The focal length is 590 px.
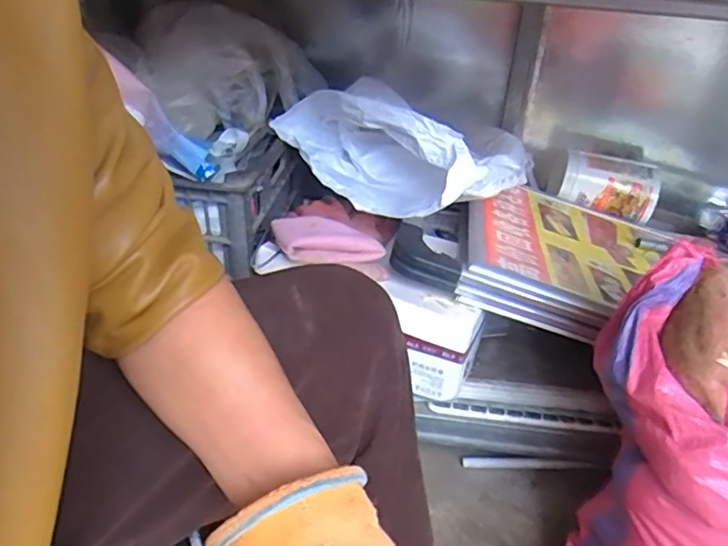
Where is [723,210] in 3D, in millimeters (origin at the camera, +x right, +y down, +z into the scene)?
(746, -129, 1179)

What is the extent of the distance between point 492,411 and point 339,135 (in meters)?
0.48

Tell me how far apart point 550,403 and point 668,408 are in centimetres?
30.9

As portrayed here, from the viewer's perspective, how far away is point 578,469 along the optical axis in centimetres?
88.8

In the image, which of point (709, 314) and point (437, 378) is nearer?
point (709, 314)

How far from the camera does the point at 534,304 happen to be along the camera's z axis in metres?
0.74

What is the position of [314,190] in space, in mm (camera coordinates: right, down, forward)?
(-90, -152, 1088)

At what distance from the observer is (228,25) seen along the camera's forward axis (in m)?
0.89

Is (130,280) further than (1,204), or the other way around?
(130,280)

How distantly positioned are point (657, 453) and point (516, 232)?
44.3 cm

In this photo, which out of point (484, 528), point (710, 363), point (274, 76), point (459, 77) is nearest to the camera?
point (710, 363)

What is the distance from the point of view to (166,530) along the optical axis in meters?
0.42

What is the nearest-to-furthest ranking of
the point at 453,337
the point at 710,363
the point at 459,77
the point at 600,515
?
the point at 710,363, the point at 600,515, the point at 453,337, the point at 459,77

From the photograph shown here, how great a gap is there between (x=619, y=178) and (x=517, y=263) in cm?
45.7

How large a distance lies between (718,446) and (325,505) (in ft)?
1.25

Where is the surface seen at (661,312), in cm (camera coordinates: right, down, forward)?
(29.4, 3.9, 56.3)

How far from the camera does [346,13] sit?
1.31 metres

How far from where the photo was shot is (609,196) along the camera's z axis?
110.5cm

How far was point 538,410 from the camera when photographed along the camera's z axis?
80.8 cm

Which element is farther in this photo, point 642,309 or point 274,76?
point 274,76

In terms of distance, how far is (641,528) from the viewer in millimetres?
554

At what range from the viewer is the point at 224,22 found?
34.71 inches

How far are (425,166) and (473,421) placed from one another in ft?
1.23
